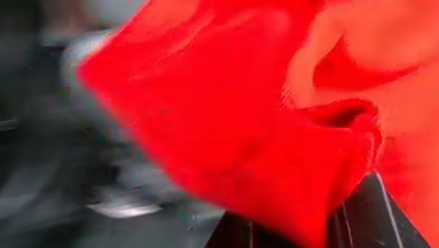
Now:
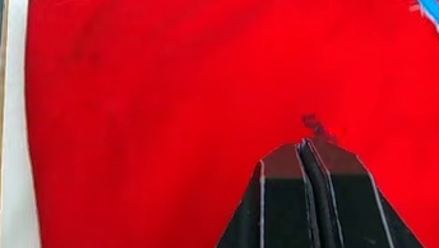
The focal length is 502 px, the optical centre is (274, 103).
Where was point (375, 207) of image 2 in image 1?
on the gripper
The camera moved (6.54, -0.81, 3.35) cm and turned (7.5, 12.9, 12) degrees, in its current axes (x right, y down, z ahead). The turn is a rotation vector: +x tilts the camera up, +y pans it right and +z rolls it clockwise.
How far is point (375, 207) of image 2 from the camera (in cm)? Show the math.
Same point in image 1: it moves with the camera, so can't triangulate
Estimated depth ≈ 7.1 cm
